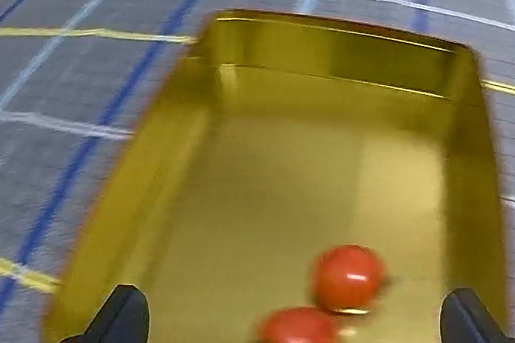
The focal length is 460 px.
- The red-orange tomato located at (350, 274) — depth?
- About 19.1 centimetres
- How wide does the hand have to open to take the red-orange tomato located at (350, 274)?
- About 3.1 centimetres
